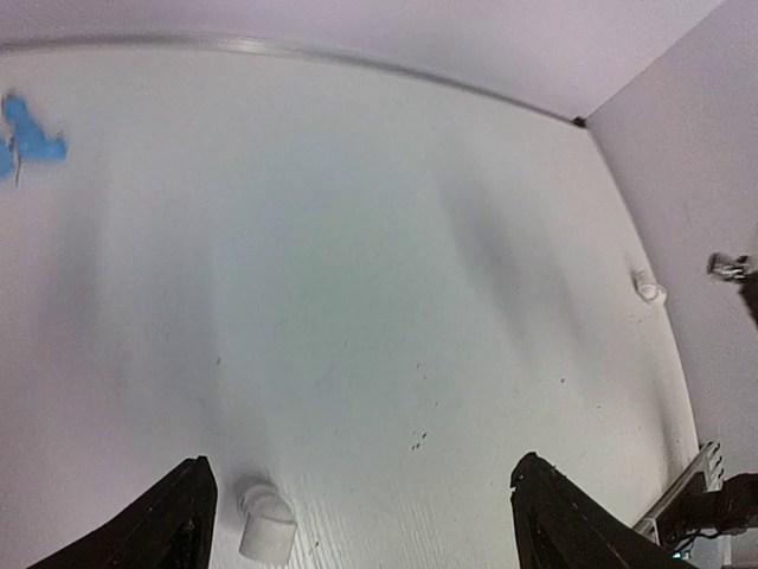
### After mirroring the image top-to-bottom, on which side of the gripper, left or right, would the white fitting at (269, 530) sit?
left

### Counting the blue faucet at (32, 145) and the white fitting, how many lie further right in the image than the white fitting: one or none?
none

### If a vertical line through the gripper splits the frame and I delete the piece lacking the blue faucet, is it the left or right piece that gets deleted?
right

